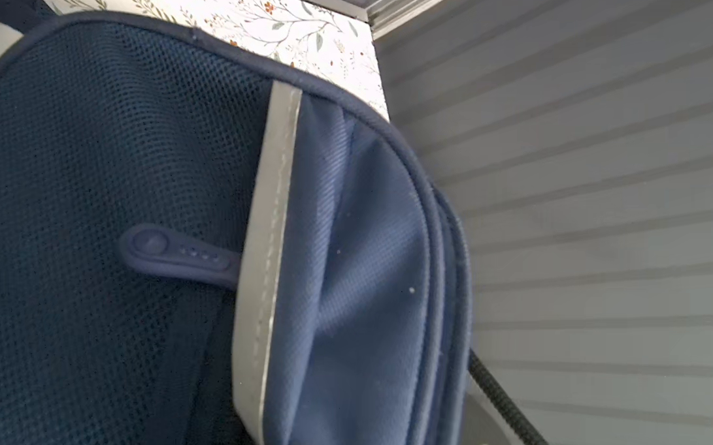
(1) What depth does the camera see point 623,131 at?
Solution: 63.0 cm.
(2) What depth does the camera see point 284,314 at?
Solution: 9.1 cm.
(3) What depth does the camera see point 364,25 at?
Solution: 72.5 cm.
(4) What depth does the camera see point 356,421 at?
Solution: 9.6 cm.
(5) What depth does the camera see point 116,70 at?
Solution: 12.2 cm.
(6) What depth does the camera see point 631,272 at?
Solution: 64.2 cm.
